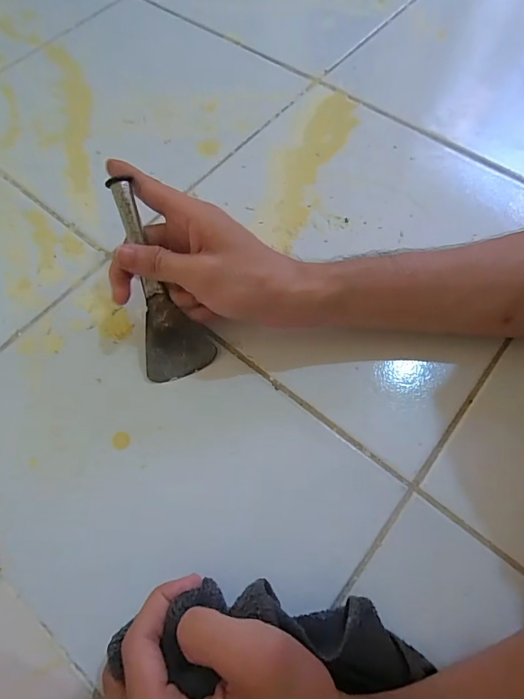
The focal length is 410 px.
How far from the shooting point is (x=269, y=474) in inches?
11.12

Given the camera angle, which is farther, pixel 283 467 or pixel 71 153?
pixel 71 153

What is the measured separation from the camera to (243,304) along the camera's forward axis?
0.26 metres

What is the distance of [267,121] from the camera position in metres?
0.42

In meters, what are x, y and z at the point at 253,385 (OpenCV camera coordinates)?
(-0.006, 0.027, 0.302)

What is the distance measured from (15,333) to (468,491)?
350 millimetres

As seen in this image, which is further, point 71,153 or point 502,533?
point 71,153

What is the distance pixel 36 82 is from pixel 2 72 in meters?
0.05

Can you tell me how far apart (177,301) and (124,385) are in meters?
0.07

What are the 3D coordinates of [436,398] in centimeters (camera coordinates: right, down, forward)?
(12.5, 3.5, 29.6)

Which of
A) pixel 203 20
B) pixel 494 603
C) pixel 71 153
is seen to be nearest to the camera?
pixel 494 603

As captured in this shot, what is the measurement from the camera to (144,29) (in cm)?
51.2

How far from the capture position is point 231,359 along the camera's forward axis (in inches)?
12.19

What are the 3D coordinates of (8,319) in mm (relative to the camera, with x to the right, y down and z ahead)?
(-202, -24, 328)

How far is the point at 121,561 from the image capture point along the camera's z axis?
26.1 cm

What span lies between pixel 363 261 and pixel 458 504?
0.557 ft

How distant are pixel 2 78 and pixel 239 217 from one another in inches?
13.35

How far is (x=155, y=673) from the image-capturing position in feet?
0.59

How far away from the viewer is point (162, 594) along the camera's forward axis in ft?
0.70

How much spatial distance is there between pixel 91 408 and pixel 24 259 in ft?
0.50

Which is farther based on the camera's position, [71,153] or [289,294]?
[71,153]

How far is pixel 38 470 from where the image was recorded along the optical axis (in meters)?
0.28

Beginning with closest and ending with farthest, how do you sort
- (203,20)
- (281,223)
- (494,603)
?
1. (494,603)
2. (281,223)
3. (203,20)
